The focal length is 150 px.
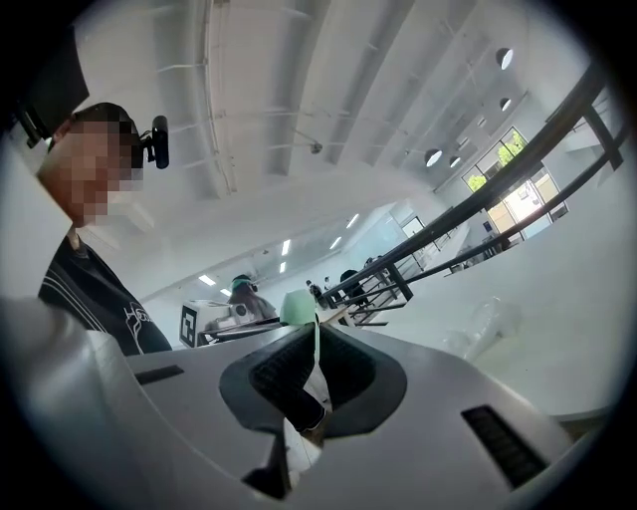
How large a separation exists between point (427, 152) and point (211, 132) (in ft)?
16.28

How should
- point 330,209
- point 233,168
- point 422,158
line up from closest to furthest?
1. point 233,168
2. point 330,209
3. point 422,158

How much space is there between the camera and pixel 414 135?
4.24m

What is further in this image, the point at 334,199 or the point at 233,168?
the point at 334,199

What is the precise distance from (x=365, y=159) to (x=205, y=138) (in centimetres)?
512.3

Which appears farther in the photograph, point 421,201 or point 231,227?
point 421,201

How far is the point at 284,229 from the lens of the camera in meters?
3.30

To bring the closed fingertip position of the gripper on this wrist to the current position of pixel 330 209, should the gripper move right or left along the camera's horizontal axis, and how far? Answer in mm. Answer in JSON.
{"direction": "right", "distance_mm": 343}

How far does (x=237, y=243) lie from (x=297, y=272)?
4.97 m

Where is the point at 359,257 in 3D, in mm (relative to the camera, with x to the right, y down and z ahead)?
(2146, 263, 7607)

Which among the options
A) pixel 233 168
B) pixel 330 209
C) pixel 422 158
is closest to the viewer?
pixel 233 168

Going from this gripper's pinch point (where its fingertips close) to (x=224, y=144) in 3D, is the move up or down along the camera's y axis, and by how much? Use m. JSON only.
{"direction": "up", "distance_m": 1.841}

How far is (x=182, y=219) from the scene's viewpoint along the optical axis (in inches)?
98.30

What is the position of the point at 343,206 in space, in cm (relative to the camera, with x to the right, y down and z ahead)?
(71.8, -128.5, 408.8)

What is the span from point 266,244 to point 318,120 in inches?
122.27

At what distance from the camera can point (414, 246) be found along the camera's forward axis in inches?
36.69

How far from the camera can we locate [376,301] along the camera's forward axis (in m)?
3.76

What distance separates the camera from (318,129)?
3.06 m

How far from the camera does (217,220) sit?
278.1 centimetres

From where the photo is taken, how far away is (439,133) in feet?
14.05

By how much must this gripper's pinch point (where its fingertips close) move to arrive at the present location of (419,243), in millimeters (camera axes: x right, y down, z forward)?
(680, -112, 783)

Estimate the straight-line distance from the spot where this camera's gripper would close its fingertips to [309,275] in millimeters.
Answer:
7626

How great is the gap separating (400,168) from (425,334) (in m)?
7.51

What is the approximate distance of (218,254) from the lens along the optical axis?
2.64 meters

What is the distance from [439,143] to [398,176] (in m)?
2.80

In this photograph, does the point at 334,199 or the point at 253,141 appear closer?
the point at 253,141

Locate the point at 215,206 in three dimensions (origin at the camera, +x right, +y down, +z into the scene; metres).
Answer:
(-2.228, -0.992, 2.818)
